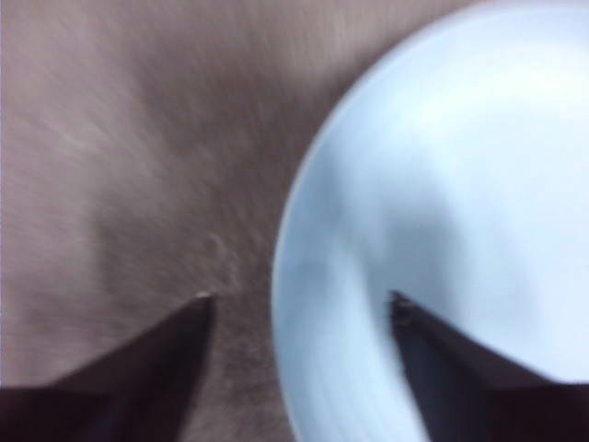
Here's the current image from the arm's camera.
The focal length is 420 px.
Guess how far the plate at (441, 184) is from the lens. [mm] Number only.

160

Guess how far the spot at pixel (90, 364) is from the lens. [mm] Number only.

88

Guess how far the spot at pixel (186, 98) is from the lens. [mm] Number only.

172

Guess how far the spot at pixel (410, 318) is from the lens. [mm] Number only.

114

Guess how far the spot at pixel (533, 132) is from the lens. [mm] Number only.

162

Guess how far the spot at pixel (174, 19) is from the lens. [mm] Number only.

177

